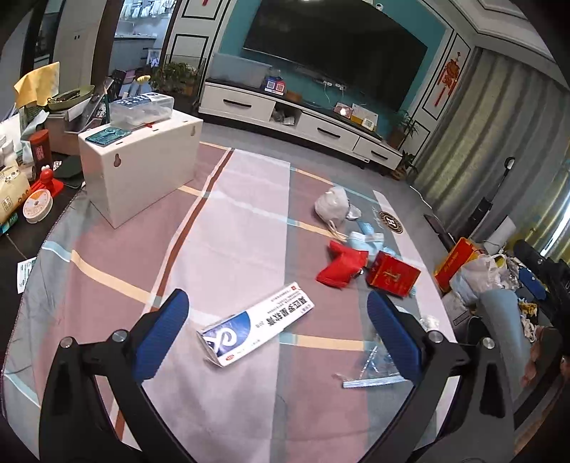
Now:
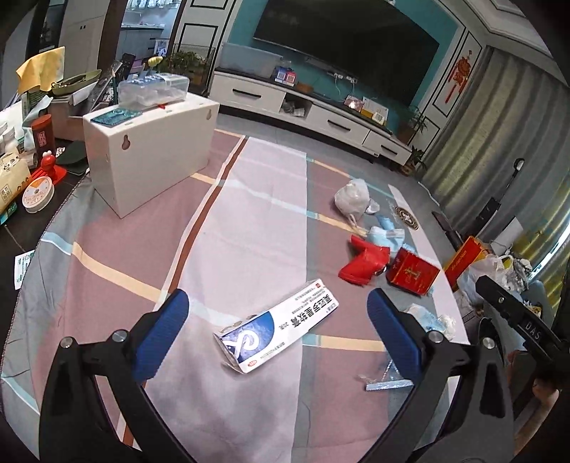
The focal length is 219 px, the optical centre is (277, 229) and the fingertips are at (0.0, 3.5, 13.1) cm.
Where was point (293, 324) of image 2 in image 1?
[268, 323]
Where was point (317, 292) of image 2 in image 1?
[292, 294]
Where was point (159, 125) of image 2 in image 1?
[147, 143]
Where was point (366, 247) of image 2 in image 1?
[343, 252]
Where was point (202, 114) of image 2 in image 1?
[187, 131]
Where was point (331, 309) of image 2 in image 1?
[306, 310]
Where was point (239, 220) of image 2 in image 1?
[222, 229]
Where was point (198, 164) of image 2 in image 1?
[185, 176]
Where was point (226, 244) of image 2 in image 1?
[209, 250]
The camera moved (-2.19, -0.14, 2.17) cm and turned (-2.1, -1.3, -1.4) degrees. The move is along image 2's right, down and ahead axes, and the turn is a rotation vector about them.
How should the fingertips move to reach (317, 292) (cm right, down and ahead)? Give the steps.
Match in image 1: (292, 294)
Lens distortion: small
Corrected for the turn = (292, 294) rotated by (2.1, 1.3, 1.4) degrees = (295, 286)
Parallax in x = 295 − 317 = -22 px
Pixels from centre = 295 − 277 = 18 px
Depth = (focal length × move right − pixels from centre × move ahead) / parallax = (219 × (-2.19) − 18 × 2.17) / (-22) = (-479.61 − 39.06) / (-22) = -518.67 / (-22) = 23.6 cm
Right of the camera ≈ 4.5 cm
Down from the camera ≈ 7.2 cm
From the fingertips = (right, down, depth) − fingertips = (4.5, 7.2, 23.6) − (0.0, 3.5, 13.1) = (4.5, 3.7, 10.5) cm
Would closing now pinch that exact spot? no
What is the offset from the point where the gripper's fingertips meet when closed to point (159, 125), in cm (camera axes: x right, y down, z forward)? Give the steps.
Match in image 1: (147, 143)
Lens distortion: too large to triangulate
Depth ≈ 20.3 cm
Right of the camera ≈ -13.4 cm
Down from the camera ≈ -11.7 cm
From the fingertips = (right, down, depth) − fingertips = (-13.4, -11.7, 20.3) − (0.0, 3.5, 13.1) = (-13.4, -15.2, 7.2) cm
Would closing now pinch that exact spot? no
